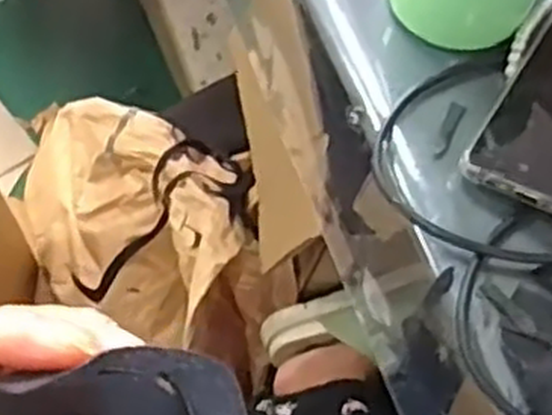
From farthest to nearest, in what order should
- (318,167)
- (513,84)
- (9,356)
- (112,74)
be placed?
(112,74) → (318,167) → (513,84) → (9,356)

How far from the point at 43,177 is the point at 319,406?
643mm

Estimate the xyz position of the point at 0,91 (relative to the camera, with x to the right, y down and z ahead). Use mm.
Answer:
(-458, -192, 1465)

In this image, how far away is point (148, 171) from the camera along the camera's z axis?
3.501 feet

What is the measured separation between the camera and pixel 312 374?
0.938 m

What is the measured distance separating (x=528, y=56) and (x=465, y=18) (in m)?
0.042

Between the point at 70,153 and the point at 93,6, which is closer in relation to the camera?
the point at 70,153

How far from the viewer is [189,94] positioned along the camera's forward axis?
129.1cm

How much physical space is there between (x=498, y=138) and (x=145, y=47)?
3.616ft

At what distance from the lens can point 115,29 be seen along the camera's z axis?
152.7 cm

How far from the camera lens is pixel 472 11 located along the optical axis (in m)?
0.506

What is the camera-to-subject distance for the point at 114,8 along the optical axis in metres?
1.548

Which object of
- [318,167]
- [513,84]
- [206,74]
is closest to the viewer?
[513,84]

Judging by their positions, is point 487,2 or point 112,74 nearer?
point 487,2

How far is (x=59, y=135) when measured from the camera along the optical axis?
1.266 m

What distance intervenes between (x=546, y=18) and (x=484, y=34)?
0.117 feet

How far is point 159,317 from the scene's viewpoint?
45.93 inches

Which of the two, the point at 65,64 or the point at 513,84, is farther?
the point at 65,64

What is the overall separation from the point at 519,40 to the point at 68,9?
119.3cm

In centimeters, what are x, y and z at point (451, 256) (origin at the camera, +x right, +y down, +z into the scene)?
(8.9, 2.5, 45.5)

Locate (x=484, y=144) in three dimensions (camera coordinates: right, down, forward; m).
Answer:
(0.109, -0.033, 0.468)

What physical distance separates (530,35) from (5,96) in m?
1.129

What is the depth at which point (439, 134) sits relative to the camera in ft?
1.600
